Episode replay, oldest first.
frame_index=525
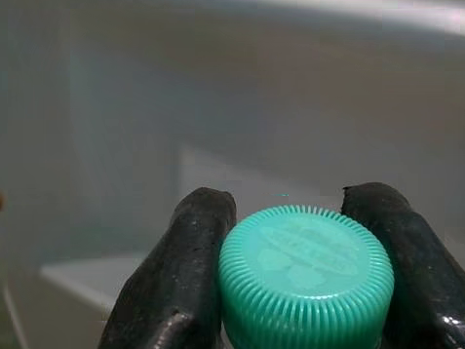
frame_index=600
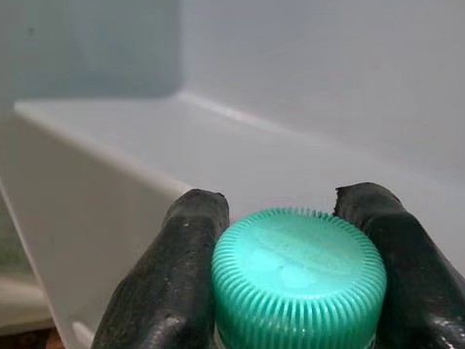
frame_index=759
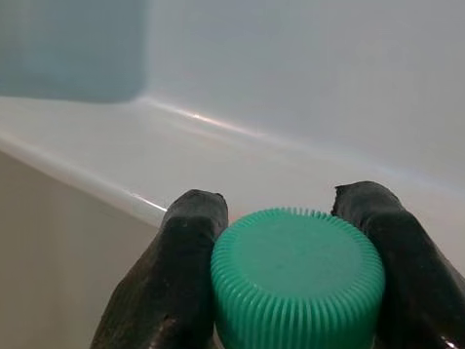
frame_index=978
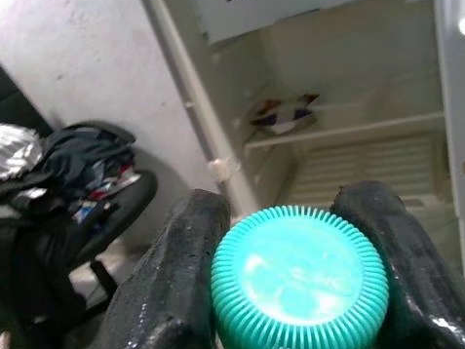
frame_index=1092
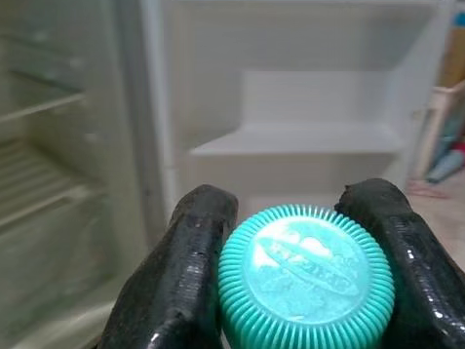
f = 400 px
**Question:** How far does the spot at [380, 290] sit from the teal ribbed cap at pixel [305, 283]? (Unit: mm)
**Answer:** 13 mm

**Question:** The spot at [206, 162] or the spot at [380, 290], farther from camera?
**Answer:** the spot at [206, 162]

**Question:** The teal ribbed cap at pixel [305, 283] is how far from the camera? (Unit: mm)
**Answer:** 66 mm

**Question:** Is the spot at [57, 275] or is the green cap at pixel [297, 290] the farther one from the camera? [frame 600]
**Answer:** the spot at [57, 275]

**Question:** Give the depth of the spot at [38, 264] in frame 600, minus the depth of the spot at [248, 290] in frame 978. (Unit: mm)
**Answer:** 258 mm

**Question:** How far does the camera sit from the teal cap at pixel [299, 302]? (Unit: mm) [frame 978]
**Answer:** 63 mm

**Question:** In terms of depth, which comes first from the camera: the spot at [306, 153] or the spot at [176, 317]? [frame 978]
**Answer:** the spot at [176, 317]

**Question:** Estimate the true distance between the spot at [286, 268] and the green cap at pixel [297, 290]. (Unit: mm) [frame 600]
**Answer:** 5 mm

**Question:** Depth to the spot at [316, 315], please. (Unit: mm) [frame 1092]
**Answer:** 63 mm

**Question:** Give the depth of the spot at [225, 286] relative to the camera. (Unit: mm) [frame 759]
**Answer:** 64 mm

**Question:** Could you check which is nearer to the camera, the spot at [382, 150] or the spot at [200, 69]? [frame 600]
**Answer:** the spot at [382, 150]

